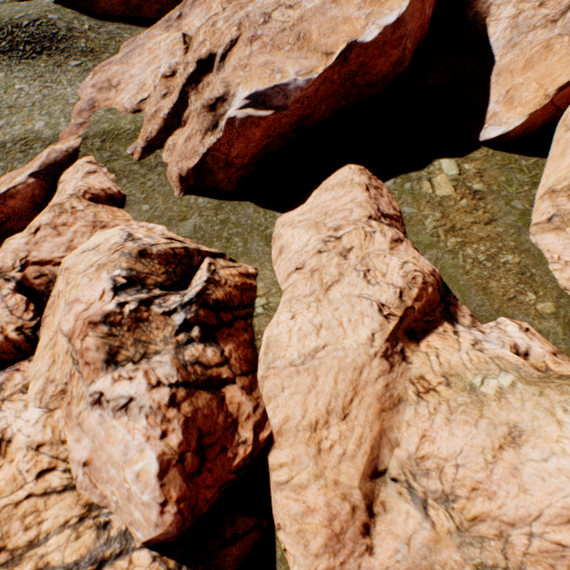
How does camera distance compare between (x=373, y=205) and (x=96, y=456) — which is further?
(x=373, y=205)

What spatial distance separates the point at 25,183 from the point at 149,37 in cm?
2822

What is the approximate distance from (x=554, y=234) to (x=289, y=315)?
18.6 m

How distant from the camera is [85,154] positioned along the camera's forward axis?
27922 mm

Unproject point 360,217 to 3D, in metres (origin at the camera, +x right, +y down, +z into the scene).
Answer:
(4.96, -4.43, 18.77)

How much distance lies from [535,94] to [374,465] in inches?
1178

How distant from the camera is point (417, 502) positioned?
38.8 ft

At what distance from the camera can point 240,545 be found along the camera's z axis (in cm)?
1255

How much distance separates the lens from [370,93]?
92.9 feet

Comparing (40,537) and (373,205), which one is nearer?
(40,537)

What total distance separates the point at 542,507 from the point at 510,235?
1693cm

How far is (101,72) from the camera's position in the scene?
1383 inches

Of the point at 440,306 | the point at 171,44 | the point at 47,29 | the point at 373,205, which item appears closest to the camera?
the point at 440,306

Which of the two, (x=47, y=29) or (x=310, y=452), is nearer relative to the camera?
(x=310, y=452)

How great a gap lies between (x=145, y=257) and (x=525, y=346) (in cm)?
2105

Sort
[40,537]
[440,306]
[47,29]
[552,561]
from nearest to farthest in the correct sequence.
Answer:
[552,561], [40,537], [440,306], [47,29]

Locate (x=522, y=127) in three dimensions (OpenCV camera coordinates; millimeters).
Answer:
(19480, -12901, 23391)

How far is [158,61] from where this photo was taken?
3291 cm

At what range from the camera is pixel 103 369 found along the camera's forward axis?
13234 millimetres

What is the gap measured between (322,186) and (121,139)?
21.3 m

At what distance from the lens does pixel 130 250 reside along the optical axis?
51.1ft

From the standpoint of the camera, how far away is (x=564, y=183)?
19.4m

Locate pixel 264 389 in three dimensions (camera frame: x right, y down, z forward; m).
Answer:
(-1.02, 5.34, 14.55)
